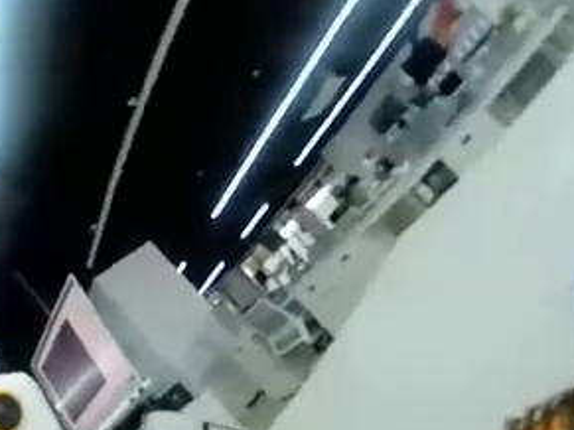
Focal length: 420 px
Is distance camera to the spot at (476, 156) smaller than 5 meters? Answer in JSON.
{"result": true}
does the camera sit more than 2 meters from the spot at (139, 123)
Answer in JSON.
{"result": true}
I want to know how far the spot at (369, 64) is from the camera. Measure in meters. Answer in JSON.
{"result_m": 4.83}
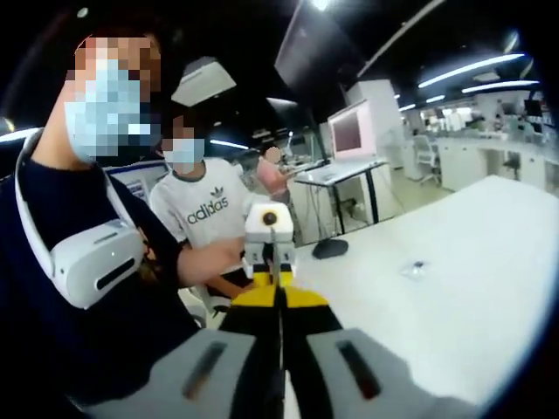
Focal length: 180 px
Is distance camera to the spot at (359, 118) smaller than 0.4 meters? Answer in JSON.
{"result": false}
does the camera sit more than 1 meter from the spot at (428, 195)
Answer in JSON.
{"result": true}
I want to know how far the spot at (343, 120) is from the camera. Measure in meters. Answer in JSON.
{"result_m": 0.71}
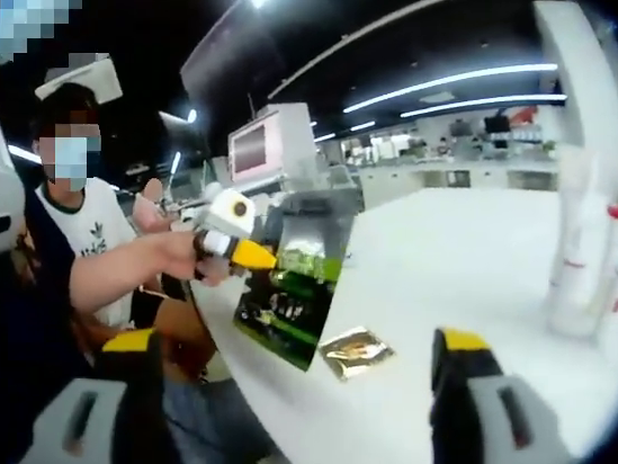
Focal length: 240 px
Is distance camera to the spot at (189, 89) smaller than 0.5 meters? Answer in JSON.
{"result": false}
does the camera sit more than 0.1 meters from the spot at (477, 273)
Answer in JSON.
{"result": true}
I want to know how far the spot at (383, 384) is from the camera. Measure in meters. Answer in JSON.
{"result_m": 0.17}
